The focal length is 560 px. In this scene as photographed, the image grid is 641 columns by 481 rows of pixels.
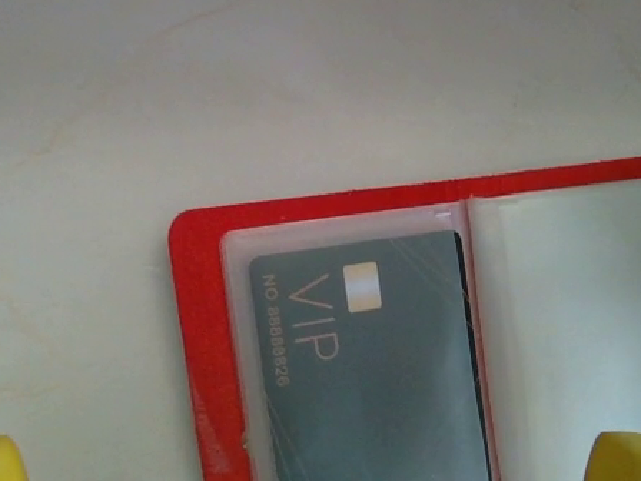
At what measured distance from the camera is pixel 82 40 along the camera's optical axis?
12.8 centimetres

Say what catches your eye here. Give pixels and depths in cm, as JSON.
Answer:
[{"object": "card holder", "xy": [198, 382], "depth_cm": 12.5}, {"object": "dark card", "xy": [365, 400], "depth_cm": 13.0}]

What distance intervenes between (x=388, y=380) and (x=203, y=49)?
9.0 centimetres

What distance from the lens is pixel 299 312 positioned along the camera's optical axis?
12.7cm

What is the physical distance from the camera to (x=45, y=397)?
4.79 inches

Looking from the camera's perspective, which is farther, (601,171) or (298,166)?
(601,171)

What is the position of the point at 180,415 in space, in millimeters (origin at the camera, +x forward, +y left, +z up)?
(129, 33, -41)

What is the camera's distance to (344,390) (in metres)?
0.129

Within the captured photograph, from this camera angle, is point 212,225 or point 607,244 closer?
point 212,225

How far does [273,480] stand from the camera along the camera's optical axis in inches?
4.89

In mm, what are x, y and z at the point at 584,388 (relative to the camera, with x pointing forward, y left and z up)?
(157, -73, -41)

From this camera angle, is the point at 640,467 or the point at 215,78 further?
the point at 215,78

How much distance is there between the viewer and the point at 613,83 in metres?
0.166

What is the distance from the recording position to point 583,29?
165 mm

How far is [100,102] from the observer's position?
0.422 feet

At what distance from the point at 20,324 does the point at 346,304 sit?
0.241 ft

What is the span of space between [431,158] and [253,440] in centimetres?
8.3
